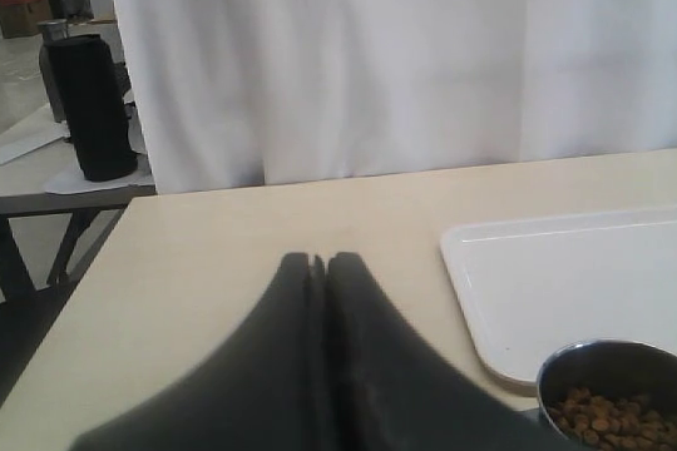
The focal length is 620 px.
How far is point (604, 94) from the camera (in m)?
0.717
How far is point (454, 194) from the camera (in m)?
0.695
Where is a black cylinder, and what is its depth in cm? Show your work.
Pixel: (83, 67)
Edges: (74, 37), (113, 178)
Size in the image = √((113 - 74)² + (178 - 37)²) = 146 px
Physical size ≈ 19.9 cm
Depth = focal length · physical size / size in the image = 620 · 19.9 / 146 = 84.5 cm
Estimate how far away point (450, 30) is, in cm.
68.3
